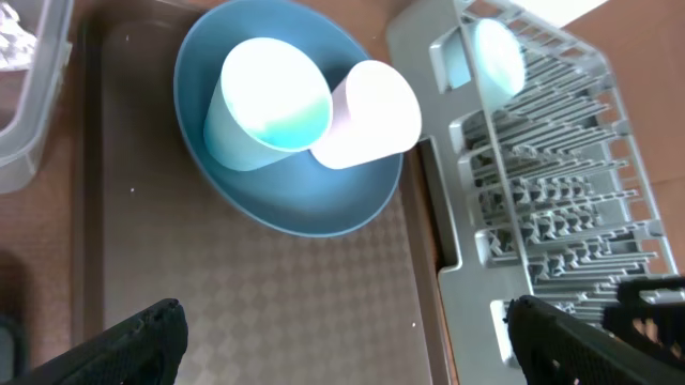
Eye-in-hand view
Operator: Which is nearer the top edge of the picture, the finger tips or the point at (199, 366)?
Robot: the finger tips
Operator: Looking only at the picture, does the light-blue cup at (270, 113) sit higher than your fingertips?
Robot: yes
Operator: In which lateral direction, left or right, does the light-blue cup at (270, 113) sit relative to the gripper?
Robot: left
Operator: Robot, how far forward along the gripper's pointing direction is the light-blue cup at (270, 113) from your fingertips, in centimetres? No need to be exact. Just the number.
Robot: 21
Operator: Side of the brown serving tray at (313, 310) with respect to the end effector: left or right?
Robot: left
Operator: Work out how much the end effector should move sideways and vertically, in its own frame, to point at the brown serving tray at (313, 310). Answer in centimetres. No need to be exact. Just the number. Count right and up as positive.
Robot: [-3, -15]
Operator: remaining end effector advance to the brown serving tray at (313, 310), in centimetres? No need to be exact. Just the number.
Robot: 15
